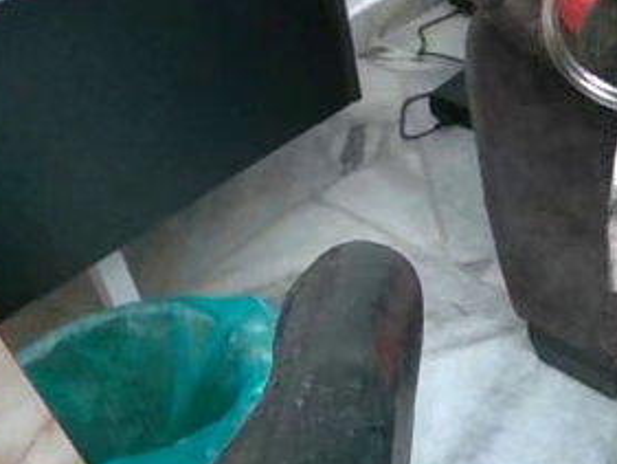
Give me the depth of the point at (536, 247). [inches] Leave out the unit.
37.3

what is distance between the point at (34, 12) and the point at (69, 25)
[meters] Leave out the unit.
0.037

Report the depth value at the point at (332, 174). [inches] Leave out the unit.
57.8

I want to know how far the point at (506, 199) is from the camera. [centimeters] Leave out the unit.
94.6

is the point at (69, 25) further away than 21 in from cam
yes

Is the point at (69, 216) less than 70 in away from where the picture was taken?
yes

